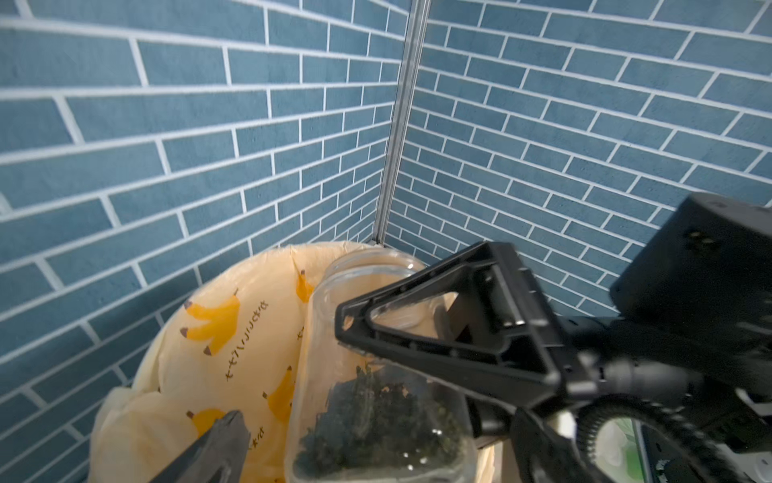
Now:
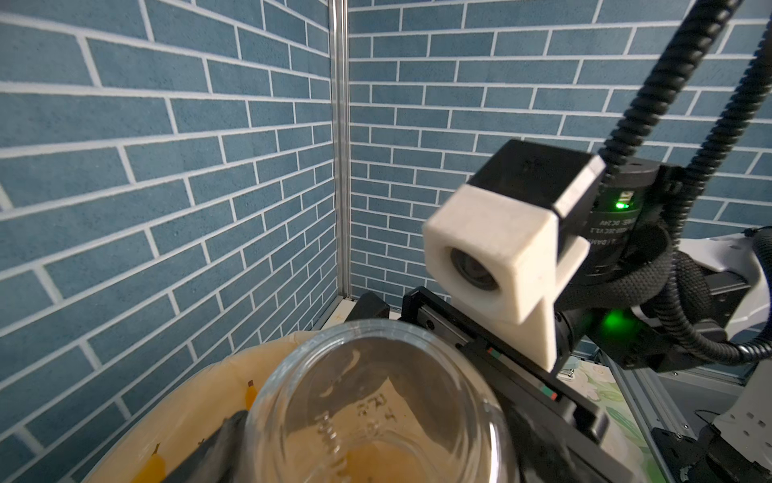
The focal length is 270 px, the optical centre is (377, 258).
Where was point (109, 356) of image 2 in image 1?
[194, 230]
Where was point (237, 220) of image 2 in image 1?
[301, 141]
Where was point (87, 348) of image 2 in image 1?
[181, 218]
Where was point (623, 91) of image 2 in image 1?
[737, 76]
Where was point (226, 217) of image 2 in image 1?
[294, 136]
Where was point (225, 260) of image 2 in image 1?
[286, 176]
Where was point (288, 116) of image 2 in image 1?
[362, 47]
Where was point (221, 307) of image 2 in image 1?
[277, 217]
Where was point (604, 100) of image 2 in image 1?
[709, 83]
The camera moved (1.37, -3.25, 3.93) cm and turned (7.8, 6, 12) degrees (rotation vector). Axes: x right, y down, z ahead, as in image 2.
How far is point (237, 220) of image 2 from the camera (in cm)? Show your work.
Match in image 1: (301, 141)
Lens distortion: small, but non-square pixels can throw off triangulation
Depth ≈ 43.8 cm
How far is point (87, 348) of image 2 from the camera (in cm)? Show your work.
Match in image 1: (181, 218)
Lens distortion: small
Corrected for the turn = (181, 218) rotated by (-7.8, -6, -12) degrees = (134, 301)
Disparity in x = 134 - 87 = 47 px
Pixels from centre = 134 - 377 = -243 px
Depth = (focal length · move right - pixels from centre · move ahead) / disparity = (270 · 1.37 - (-243) · 3.93) / 47 = (369.9 - (-954.99)) / 47 = 1324.89 / 47 = 28.2 cm
